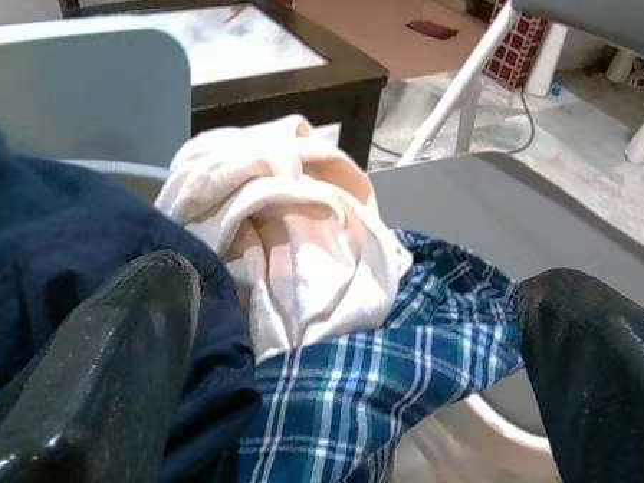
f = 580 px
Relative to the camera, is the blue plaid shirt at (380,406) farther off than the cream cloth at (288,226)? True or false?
false
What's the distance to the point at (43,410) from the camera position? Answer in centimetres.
6.0 centimetres
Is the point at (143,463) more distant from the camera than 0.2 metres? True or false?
false
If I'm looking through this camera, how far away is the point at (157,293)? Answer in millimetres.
86 millimetres
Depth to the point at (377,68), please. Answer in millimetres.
860 millimetres
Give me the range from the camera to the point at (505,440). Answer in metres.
0.434 metres
